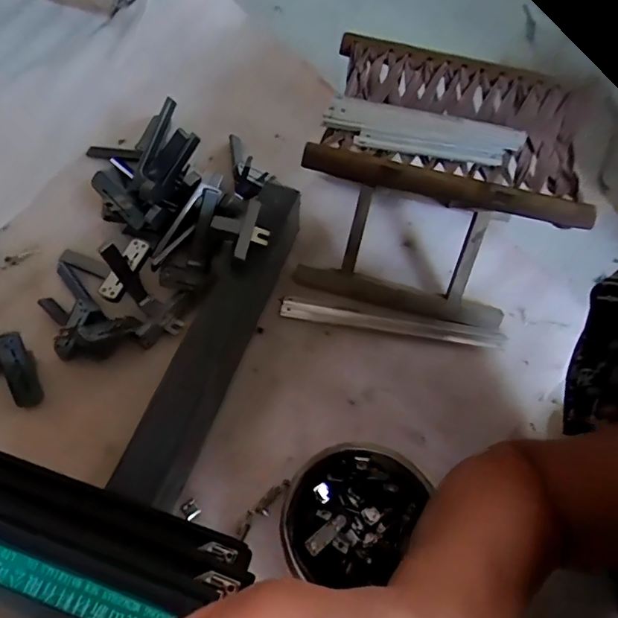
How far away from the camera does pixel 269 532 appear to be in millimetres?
597

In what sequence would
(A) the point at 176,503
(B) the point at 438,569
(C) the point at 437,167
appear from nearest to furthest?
(B) the point at 438,569 → (C) the point at 437,167 → (A) the point at 176,503

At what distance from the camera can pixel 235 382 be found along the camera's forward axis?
0.71 m

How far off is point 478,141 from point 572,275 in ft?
1.26

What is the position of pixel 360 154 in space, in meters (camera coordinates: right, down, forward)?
(0.057, -0.170, 0.545)

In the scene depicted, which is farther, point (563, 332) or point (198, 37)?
point (198, 37)

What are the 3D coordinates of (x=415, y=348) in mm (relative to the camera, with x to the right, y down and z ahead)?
(156, 57, 722)

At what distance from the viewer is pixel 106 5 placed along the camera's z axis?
1.07m

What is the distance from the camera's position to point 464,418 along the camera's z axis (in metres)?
0.69

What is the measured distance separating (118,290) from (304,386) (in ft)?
0.97

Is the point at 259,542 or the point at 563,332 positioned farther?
the point at 563,332

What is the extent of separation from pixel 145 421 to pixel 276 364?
0.630 feet

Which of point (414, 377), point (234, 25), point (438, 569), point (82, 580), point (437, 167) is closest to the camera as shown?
point (438, 569)

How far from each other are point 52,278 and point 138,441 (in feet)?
1.01

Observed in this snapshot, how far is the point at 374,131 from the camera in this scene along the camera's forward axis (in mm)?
567

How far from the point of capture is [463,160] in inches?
21.58

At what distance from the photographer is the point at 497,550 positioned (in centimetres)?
24.8

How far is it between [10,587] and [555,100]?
0.72 m

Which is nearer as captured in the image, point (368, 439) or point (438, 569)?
point (438, 569)

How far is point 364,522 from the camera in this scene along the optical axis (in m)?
0.60

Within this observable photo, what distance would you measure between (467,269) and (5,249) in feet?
2.35

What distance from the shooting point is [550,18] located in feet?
3.31

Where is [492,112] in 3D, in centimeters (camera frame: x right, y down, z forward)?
(22.3, -24.0, 60.3)
